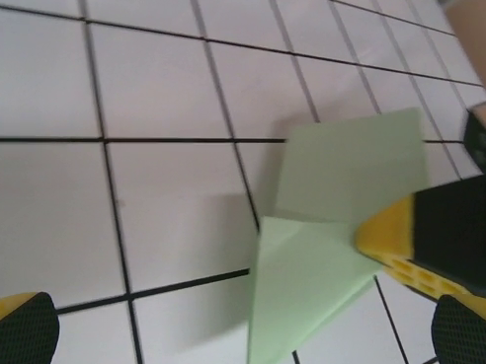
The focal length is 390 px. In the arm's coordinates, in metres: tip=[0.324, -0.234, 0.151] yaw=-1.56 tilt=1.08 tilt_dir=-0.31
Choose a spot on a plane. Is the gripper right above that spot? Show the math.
Plane: pixel (310, 267)
Spot straight below the gripper: (104, 357)
Gap right in the image ≈ 0.090 m
Gap up in the image ≈ 0.045 m
Image right, in the arm's axes = (cos(yaw), sin(yaw)) = (cos(-1.56), sin(-1.56)) = (0.011, -1.000)
Image up, in the arm's axes = (-sin(yaw), cos(yaw)) = (1.000, 0.011)
Move = gap right · image right + gap up · image up = 0.090 · (0.011, -1.000) + 0.045 · (1.000, 0.011) = (0.046, -0.090) m
New position = tip + move = (0.324, -0.234) + (0.046, -0.090) = (0.370, -0.324) m
Length of the move = √(0.046² + (-0.090)²) = 0.101 m
Lined up (within 0.02 m)? 0.101 ≥ 0.02, so no
